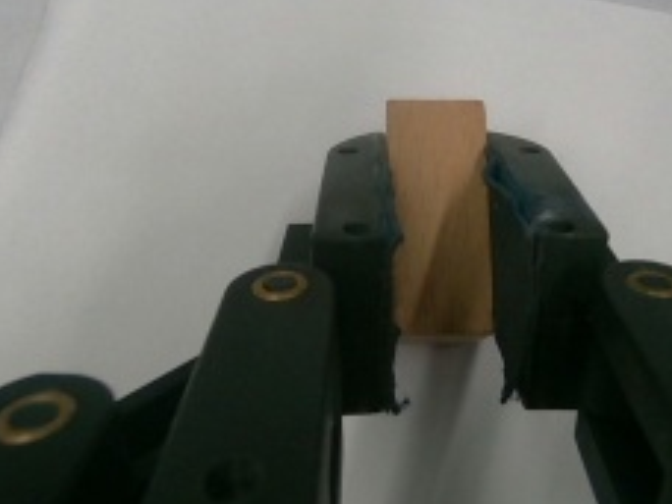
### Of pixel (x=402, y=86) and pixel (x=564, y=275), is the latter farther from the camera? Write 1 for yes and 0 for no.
0

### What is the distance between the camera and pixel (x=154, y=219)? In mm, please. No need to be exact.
119 mm

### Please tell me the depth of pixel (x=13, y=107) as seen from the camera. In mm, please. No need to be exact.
126 mm

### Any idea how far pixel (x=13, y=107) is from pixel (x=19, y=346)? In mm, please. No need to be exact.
45 mm

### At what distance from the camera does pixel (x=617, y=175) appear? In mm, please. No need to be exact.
115 mm

